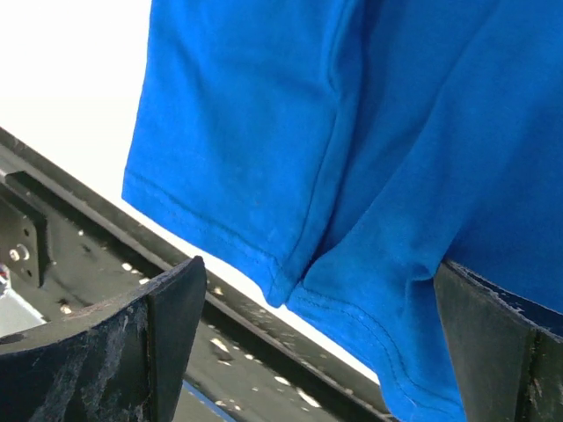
Q: how far are the fingertips from the blue cloth near (376, 136)?
Approx. 55 millimetres

